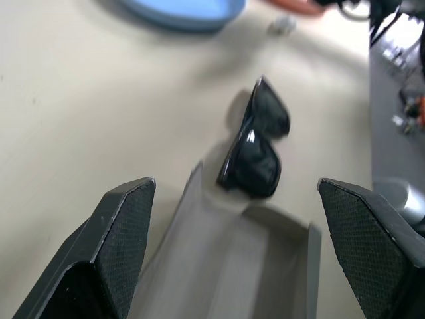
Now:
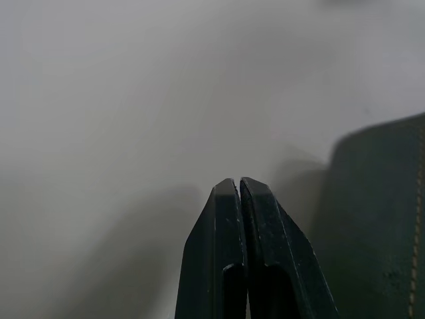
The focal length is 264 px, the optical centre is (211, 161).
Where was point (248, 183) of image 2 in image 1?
on the gripper
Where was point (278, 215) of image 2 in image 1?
on the gripper
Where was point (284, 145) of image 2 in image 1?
hidden
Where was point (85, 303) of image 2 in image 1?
out of view
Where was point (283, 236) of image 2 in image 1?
on the gripper
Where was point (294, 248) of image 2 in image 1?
on the gripper
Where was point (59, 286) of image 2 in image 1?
out of view
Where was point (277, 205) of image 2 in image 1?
on the gripper
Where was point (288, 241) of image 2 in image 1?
on the gripper
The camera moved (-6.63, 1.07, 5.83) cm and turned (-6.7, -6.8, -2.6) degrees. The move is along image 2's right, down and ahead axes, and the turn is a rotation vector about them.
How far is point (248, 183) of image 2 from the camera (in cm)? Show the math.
Same point in image 1: it moves with the camera, so can't triangulate
Depth by eye: about 8.6 cm
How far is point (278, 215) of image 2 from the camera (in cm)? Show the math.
Same point in image 1: it moves with the camera, so can't triangulate
Depth by eye: about 7.0 cm
